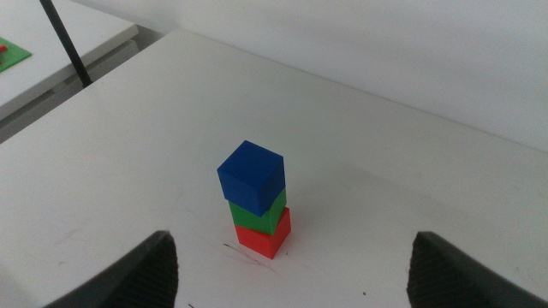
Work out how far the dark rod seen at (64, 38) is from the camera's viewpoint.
~78.0 cm

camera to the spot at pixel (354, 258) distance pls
~47.2 cm

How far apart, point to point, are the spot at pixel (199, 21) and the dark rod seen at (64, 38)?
~27.3 cm

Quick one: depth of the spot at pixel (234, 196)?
~40.3 cm

